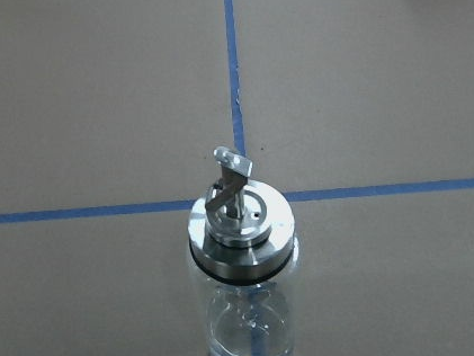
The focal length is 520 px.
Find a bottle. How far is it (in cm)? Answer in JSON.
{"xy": [241, 225], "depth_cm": 24.1}
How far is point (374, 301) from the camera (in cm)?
39.6
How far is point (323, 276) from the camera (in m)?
0.411
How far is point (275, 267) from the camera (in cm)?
24.7
